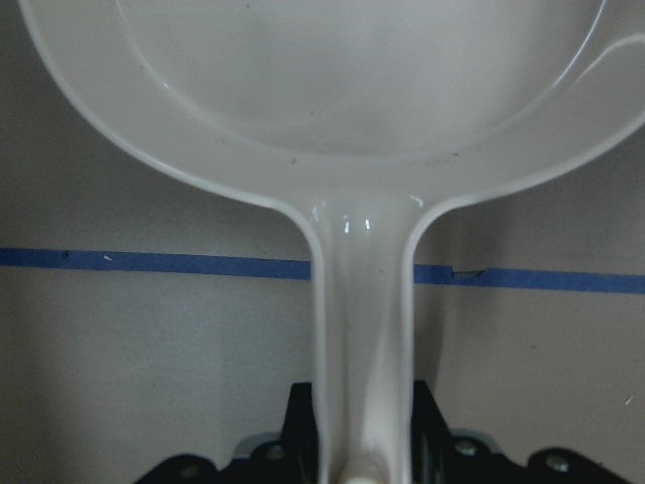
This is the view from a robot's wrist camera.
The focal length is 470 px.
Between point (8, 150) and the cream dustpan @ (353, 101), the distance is 164 millimetres.
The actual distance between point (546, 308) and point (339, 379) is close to 140 millimetres.
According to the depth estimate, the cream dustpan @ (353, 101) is 195 millimetres from the camera.
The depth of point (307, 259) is 231 millimetres.
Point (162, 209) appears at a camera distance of 226 millimetres.
